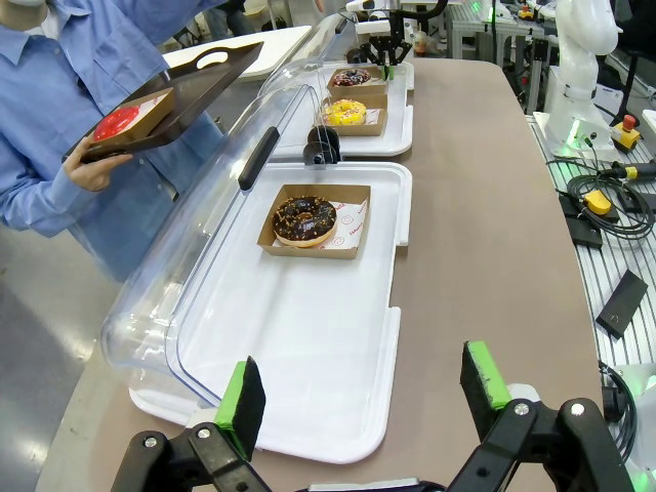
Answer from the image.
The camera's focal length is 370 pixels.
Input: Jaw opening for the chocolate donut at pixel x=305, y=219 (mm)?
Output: roughly 90mm
